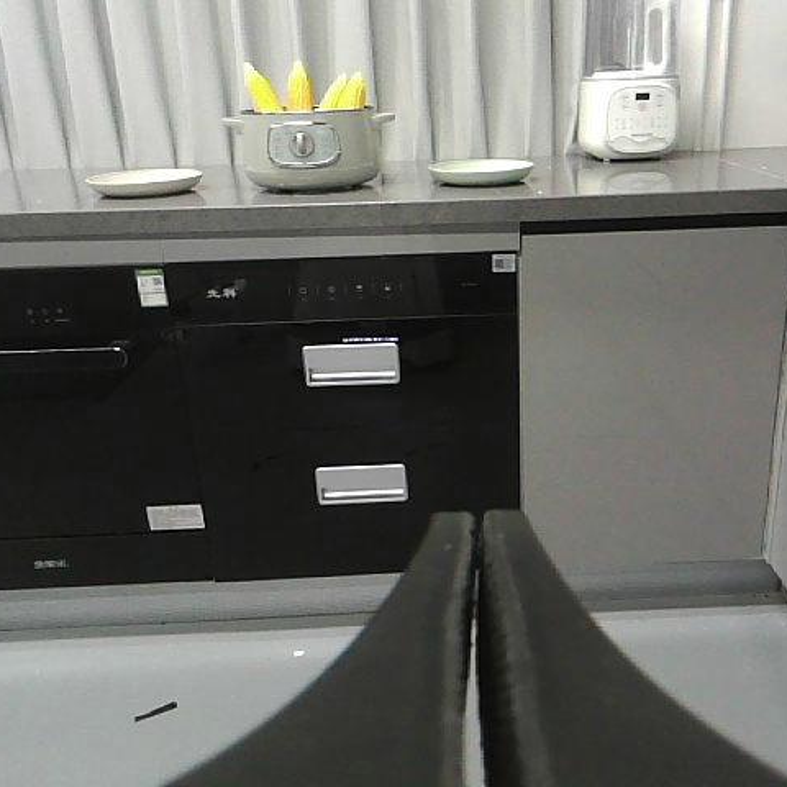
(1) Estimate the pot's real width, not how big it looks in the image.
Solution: Around 0.13 m.
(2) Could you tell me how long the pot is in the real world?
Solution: Around 0.23 m.
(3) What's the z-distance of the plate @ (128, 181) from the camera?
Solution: Around 1.46 m.
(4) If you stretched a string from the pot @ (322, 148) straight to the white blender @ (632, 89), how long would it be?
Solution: Around 0.67 m.
